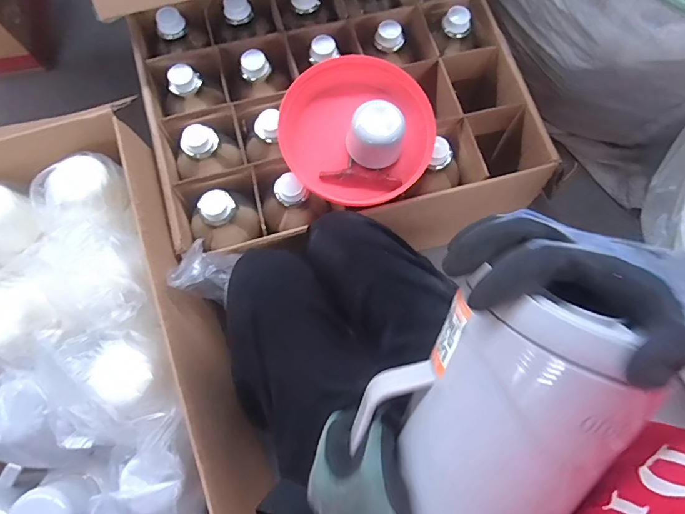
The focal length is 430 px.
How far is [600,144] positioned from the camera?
3.033ft

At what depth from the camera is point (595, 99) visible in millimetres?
793

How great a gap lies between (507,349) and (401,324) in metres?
0.211

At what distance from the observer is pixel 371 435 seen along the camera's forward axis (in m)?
0.304

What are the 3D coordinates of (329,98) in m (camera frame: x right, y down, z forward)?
(-0.019, -0.250, 0.680)

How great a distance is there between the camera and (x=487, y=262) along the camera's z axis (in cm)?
26.0

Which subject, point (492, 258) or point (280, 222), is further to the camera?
point (280, 222)

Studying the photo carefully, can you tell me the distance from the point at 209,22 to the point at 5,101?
65.9 centimetres

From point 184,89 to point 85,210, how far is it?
26.2 centimetres

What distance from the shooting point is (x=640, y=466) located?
255 millimetres

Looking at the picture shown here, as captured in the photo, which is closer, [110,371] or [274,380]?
[274,380]

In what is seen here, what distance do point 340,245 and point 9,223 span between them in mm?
508

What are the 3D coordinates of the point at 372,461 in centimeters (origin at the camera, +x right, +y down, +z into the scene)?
(2.1, 14.0, 29.5)

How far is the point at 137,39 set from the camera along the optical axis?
0.756 meters

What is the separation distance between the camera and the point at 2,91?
1.053 m

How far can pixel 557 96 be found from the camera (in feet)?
2.793

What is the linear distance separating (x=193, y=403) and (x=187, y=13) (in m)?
0.655

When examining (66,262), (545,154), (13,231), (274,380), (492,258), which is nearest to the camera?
(492,258)

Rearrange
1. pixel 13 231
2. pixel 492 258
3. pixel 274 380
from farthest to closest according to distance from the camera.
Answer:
pixel 13 231
pixel 274 380
pixel 492 258

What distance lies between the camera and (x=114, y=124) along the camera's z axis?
621 millimetres

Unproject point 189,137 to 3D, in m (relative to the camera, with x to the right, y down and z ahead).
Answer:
(-0.237, -0.187, 0.680)

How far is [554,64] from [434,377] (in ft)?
2.414

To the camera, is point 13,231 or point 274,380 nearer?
point 274,380
